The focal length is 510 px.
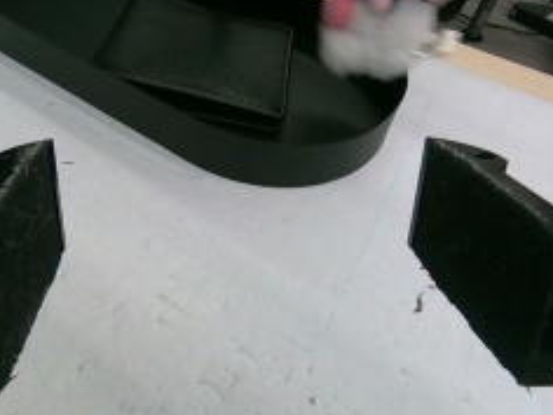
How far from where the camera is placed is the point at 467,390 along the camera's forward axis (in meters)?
0.211

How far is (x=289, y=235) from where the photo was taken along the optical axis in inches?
9.56

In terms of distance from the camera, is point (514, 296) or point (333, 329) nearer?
point (514, 296)

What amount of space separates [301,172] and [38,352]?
0.474 feet

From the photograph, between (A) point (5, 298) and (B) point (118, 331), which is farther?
(B) point (118, 331)

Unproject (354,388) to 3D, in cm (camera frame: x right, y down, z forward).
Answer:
(2.9, 6.8, 20.1)

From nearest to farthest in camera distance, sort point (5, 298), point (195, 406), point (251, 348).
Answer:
point (5, 298), point (195, 406), point (251, 348)

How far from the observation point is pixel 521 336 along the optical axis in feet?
0.288

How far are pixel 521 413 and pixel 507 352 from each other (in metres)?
0.141

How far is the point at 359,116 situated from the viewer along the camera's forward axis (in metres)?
0.310

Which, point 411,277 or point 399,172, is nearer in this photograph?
point 411,277

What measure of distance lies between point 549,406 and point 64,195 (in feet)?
0.721

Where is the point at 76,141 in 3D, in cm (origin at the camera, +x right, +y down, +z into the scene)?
(-10.5, -3.4, 25.3)

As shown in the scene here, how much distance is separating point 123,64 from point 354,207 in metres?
0.151

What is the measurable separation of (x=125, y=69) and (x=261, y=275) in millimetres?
143

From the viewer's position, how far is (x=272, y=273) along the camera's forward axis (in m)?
0.227

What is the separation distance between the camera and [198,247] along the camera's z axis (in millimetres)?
227

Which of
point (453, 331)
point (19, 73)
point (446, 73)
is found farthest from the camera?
point (446, 73)

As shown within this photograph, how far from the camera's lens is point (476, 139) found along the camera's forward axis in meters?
0.323

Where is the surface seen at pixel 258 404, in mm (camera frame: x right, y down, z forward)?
(-7, 72, 188)

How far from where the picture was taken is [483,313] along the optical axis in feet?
0.315

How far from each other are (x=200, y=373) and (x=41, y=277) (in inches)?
4.43

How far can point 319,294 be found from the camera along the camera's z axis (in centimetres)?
22.5
